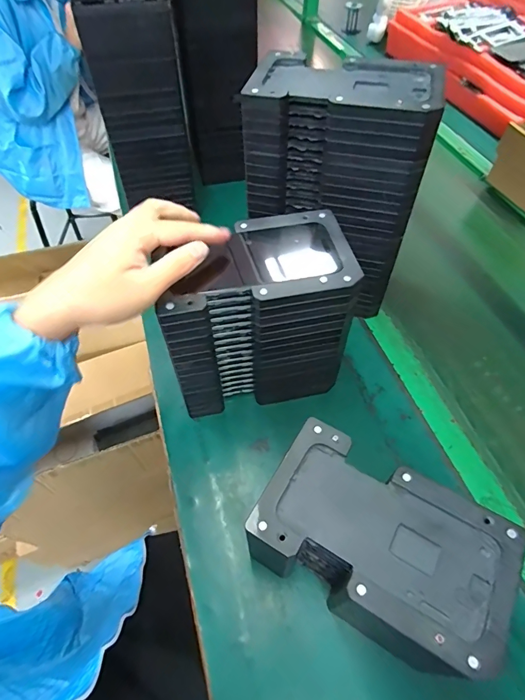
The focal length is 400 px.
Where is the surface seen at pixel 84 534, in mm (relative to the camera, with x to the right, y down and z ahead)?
(-394, 409, 893)

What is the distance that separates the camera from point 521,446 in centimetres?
48.3

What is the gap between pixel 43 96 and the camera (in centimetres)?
113.5

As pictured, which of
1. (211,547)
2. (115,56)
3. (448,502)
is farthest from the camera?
(115,56)

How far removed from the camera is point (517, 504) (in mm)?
433

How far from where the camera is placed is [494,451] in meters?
0.475

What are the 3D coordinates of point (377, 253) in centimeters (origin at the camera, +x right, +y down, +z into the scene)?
(14.0, -11.7, 49.0)

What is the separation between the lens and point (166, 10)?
500 mm

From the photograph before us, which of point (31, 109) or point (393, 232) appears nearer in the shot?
point (393, 232)

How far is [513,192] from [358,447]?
0.583 meters

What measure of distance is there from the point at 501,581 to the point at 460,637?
5.2 centimetres

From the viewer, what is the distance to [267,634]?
1.217 feet

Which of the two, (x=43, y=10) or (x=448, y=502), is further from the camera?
(x=43, y=10)

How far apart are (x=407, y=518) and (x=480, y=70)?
1.042m

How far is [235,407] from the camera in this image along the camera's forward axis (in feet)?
1.667

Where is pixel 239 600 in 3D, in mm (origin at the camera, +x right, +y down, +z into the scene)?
(-22, 239, 386)

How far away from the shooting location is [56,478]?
0.656 meters

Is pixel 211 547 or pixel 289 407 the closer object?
pixel 211 547

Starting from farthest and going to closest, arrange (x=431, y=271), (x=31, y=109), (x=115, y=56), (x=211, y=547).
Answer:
(x=31, y=109) → (x=431, y=271) → (x=115, y=56) → (x=211, y=547)

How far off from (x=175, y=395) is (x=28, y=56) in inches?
46.66

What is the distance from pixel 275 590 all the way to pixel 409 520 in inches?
6.26

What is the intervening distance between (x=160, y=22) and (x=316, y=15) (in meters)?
1.249

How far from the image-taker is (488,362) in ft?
1.832
